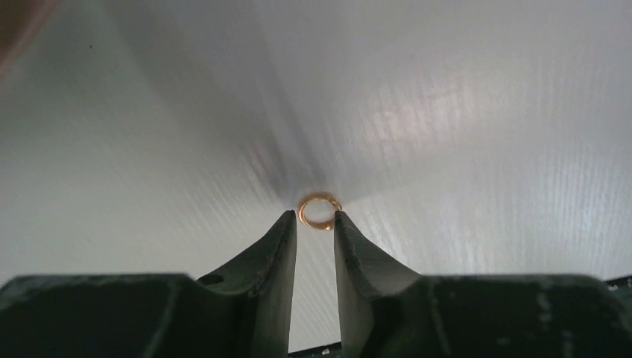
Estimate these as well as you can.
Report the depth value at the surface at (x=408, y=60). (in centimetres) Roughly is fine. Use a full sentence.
The distance between the lens and the surface at (x=408, y=60) is 12 cm.

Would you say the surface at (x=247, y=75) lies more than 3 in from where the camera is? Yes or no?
yes

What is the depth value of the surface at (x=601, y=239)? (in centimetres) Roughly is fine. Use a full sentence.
In this image, the depth of the surface at (x=601, y=239) is roughly 17 cm.

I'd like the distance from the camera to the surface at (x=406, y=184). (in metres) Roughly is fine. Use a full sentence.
From the lens, the surface at (x=406, y=184) is about 0.15 m away.

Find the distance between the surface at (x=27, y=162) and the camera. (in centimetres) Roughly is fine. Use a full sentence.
Seen from the camera, the surface at (x=27, y=162) lies at a depth of 14 cm.

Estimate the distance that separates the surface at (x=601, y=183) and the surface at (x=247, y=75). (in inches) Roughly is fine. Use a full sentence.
A string stretched from the surface at (x=601, y=183) to the surface at (x=247, y=75) would measure 7 in.

